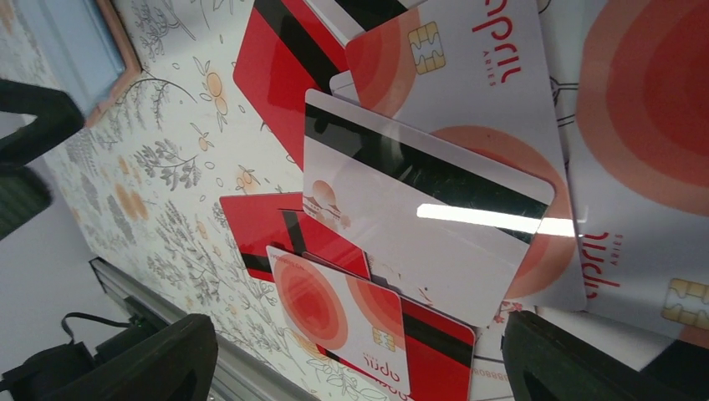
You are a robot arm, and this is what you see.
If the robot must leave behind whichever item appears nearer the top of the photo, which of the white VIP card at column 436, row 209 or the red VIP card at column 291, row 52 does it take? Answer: the white VIP card
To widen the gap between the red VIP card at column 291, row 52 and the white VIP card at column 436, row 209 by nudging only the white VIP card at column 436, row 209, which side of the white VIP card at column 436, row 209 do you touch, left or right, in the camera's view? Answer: left
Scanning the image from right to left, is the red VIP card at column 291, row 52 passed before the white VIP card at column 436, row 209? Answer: no
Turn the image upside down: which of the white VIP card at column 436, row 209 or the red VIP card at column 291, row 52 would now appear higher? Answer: the white VIP card
